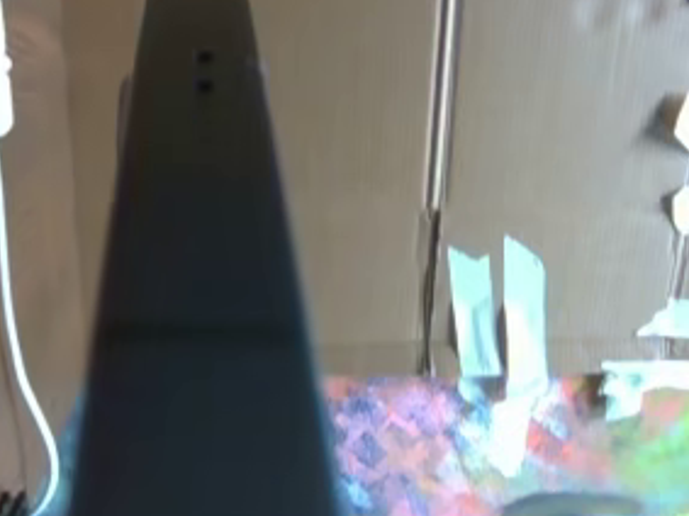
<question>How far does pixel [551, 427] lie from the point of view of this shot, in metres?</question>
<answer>approx. 1.115 m</answer>
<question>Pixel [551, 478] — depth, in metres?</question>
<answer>approx. 1.137 m</answer>
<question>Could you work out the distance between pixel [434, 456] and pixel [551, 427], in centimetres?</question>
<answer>approx. 15.9 cm</answer>
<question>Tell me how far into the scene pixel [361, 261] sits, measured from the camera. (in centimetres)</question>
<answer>approx. 100.9 cm</answer>
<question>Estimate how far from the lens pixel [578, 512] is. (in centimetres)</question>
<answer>approx. 115.8 cm</answer>
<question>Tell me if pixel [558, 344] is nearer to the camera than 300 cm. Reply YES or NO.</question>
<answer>YES</answer>
